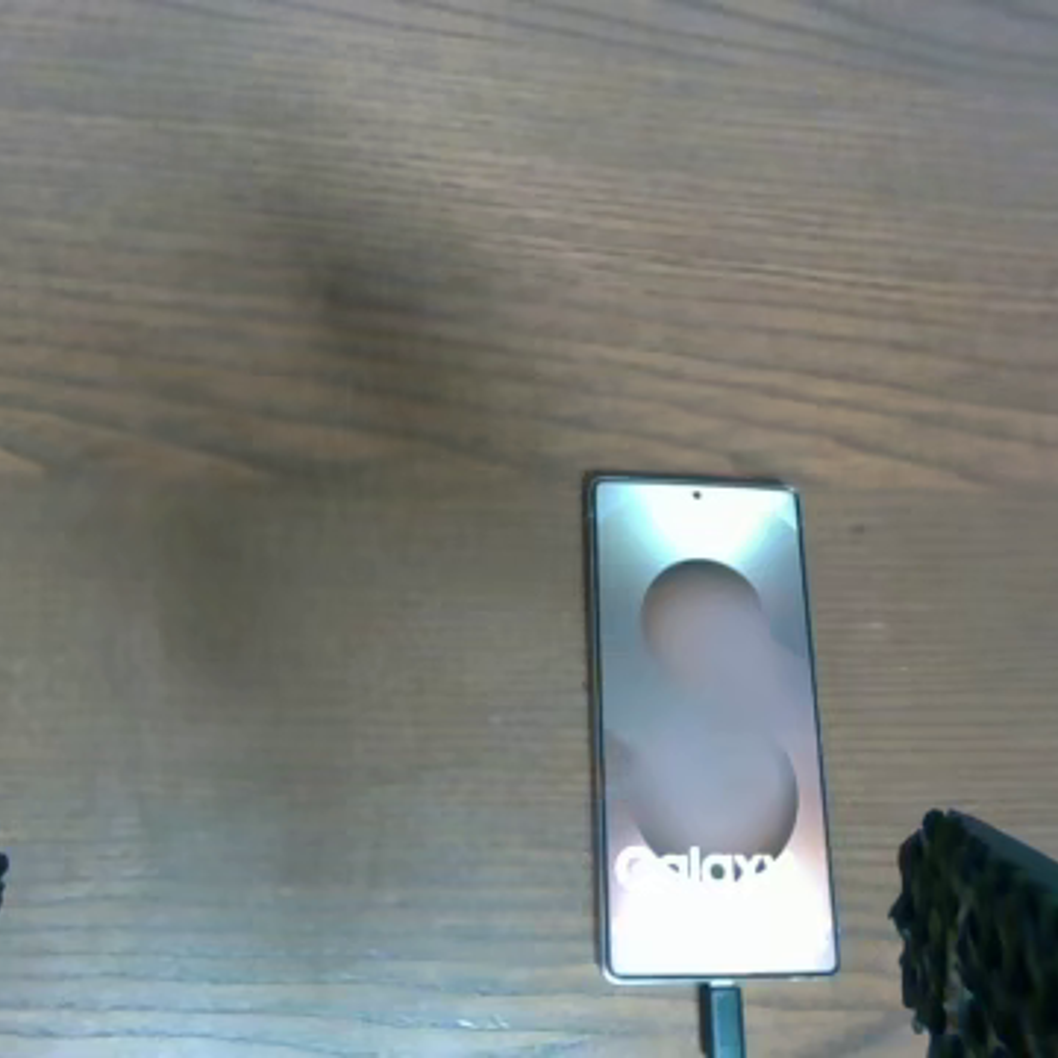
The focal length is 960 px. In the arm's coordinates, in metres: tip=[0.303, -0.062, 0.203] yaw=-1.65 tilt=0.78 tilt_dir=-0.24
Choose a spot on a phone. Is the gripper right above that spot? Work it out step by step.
Phone: pixel (706, 703)
Going straight down, the gripper lands at: (329, 848)
Error right in the picture ≈ 0.122 m
Error up in the picture ≈ 0.047 m
Picture right, in the arm's axes = (cos(yaw), sin(yaw)) = (cos(-1.65), sin(-1.65)) = (-0.079, -0.997)
Picture up, in the arm's axes = (-sin(yaw), cos(yaw)) = (0.997, -0.079)
Move = error right * picture right + error up * picture up = 0.122 * (-0.079, -0.997) + 0.047 * (0.997, -0.079) = (0.037, -0.125) m
New position = tip + move = (0.303, -0.062) + (0.037, -0.125) = (0.340, -0.187) m
Length of the move = sqrt(0.037^2 + (-0.125)^2) = 0.130 m
Lined up (within 0.02 m)? 0.130 >= 0.02, so no
